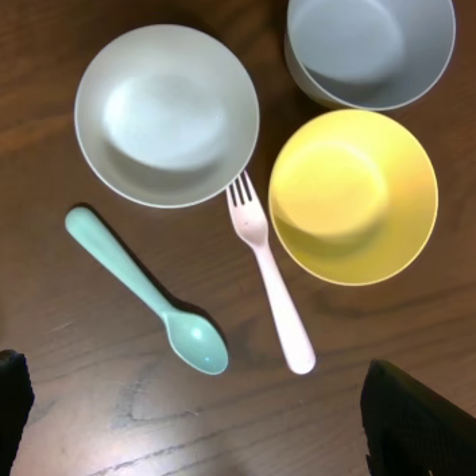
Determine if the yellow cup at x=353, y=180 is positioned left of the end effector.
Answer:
no
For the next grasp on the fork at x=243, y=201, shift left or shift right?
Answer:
right
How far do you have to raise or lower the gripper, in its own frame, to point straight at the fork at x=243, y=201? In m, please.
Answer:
0.05m down
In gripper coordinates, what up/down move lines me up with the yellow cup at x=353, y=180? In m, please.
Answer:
0.03m down
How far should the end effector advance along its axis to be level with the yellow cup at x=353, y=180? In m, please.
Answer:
0.25m
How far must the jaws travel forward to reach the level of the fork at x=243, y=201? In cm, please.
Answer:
24cm
